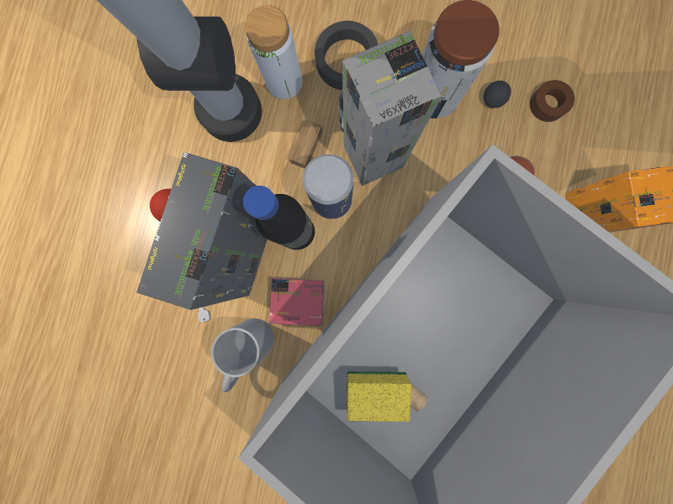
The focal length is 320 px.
### How far from the camera would you say the jar located at (459,50) is? Tell me briefly.
Roughly 15.2 in.

### Guess how far the box located at (628,199) is from the lens. Tell me briefly.
It's roughly 16.0 in from the lens.

### What's the camera depth reading for the sponge located at (378,396)? Tell me briefly.
It's 17.4 in away.

### what is distance of the spot at (289,295) to the camera
Tell me briefly.
The spot at (289,295) sits about 19.6 in away.

